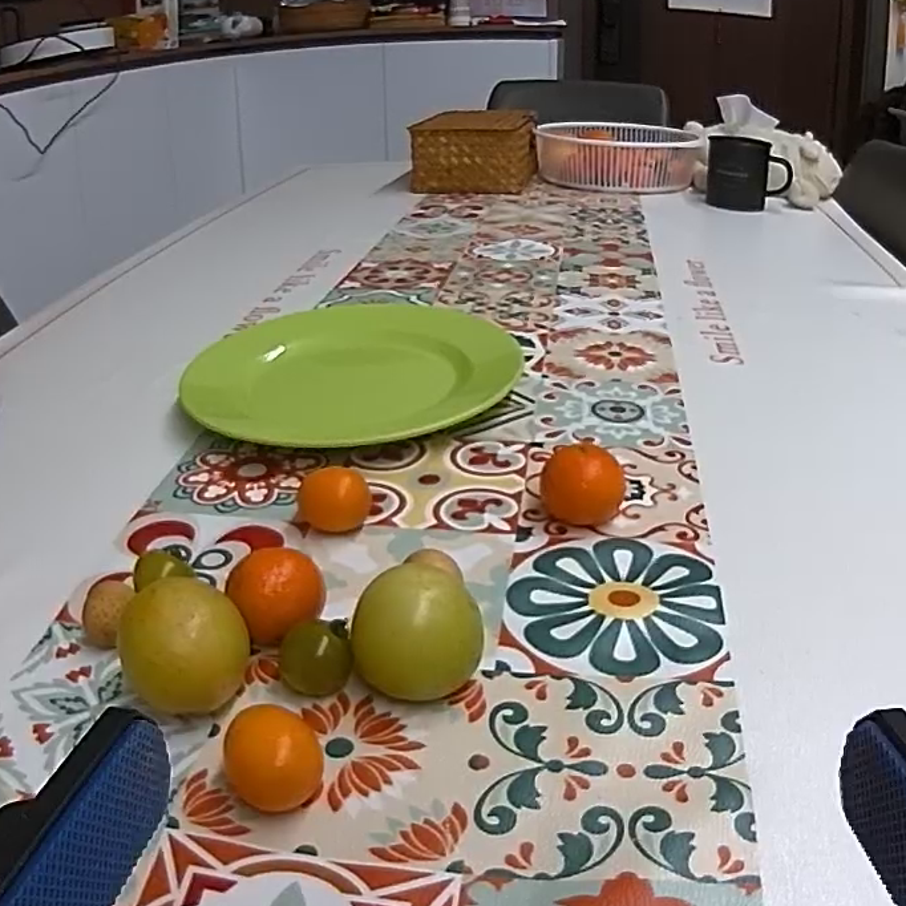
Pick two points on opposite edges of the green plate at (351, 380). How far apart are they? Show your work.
True span ~ 21.8 cm
Edge pixels: (178, 385), (524, 365)
Apparent span = sqrt((524 - 178)**2 + (385 - 365)**2) = 347 px
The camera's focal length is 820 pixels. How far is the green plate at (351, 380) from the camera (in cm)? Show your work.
Distance = focal length * true span / apparent span = 820 * 21.8 / 347 = 51.5 cm
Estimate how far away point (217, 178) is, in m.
1.96
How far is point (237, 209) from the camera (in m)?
1.04
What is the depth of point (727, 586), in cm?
34.6
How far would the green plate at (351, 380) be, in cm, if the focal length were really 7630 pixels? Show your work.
Distance = focal length * true span / apparent span = 7630 * 21.8 / 347 = 479.3 cm
